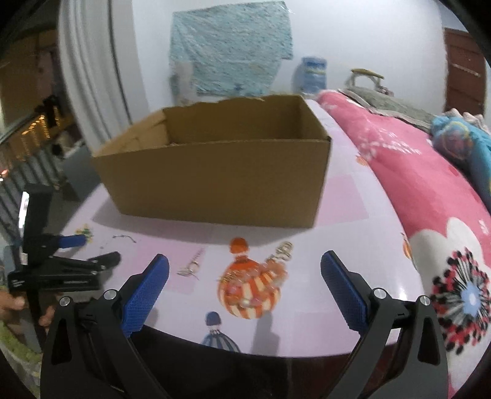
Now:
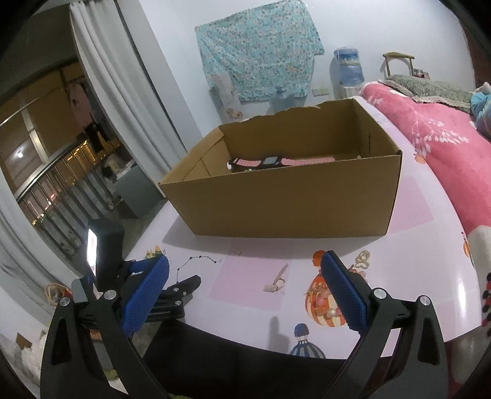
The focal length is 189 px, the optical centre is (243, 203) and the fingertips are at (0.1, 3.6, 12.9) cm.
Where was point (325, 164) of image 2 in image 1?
[251, 142]
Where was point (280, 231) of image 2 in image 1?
[199, 214]
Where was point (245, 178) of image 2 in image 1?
[174, 151]
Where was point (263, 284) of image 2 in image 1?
[178, 267]
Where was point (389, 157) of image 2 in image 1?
[315, 142]
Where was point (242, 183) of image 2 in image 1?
[171, 157]
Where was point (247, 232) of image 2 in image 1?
[168, 213]
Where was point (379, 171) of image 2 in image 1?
[305, 156]
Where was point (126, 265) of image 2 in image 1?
[54, 238]
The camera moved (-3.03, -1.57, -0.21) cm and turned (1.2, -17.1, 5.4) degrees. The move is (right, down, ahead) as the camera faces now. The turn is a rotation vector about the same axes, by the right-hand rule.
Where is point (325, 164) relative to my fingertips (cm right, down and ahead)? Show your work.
Same point in image 1: (251, 142)
Lens distortion: too large to triangulate
Estimated depth: about 15.0 cm
Right of the camera: about 7.0 cm
Down from the camera: about -3.4 cm
From the fingertips = (right, down, depth) - fingertips = (7.0, -3.4, 15.0) - (0.1, 3.6, 12.9) = (6.9, -7.0, 2.1) cm
If I closed now, would that point be between the fingertips? no
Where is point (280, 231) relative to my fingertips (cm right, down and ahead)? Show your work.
Same point in image 1: (199, 214)
Lens distortion: small
Corrected for the turn = (199, 214) rotated by (-1.2, 17.1, -5.4) degrees = (257, 219)
Shift in x = 257 - 280 = -23 px
Pixels from centre = 257 - 243 = 14 px
Depth = (focal length * move right - pixels from centre * move ahead) / shift = (189 * (-3.03) - 14 * (-0.21)) / (-23) = (-572.67 - (-2.94)) / (-23) = -569.73 / (-23) = 24.8 cm
Right of the camera: about 5.0 cm
Down from the camera: about 3.8 cm
From the fingertips = (right, down, depth) - fingertips = (5.0, 3.8, 24.8) - (0.1, 3.6, 12.9) = (4.9, 0.2, 11.9) cm
If I closed now, would that point be between the fingertips? no
